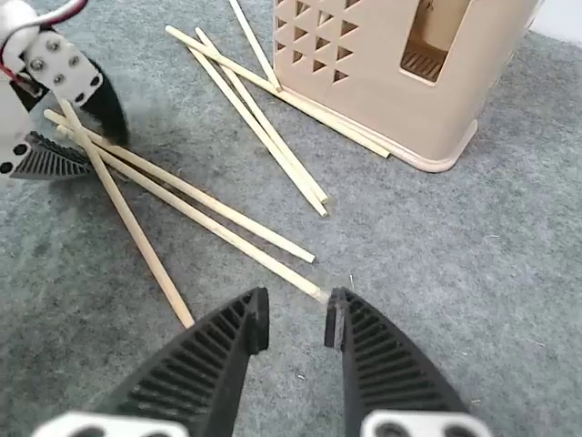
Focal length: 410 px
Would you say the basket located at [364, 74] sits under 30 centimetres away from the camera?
yes
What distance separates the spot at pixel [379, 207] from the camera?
23.9 centimetres
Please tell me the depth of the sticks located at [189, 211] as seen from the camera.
22.3 centimetres
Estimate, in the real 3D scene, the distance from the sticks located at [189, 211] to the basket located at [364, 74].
12.7 centimetres
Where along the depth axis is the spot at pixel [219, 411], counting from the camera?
8.3 centimetres
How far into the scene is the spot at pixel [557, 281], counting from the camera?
21.8 centimetres
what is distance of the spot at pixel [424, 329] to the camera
19.7 centimetres
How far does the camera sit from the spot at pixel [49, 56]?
17.3 centimetres
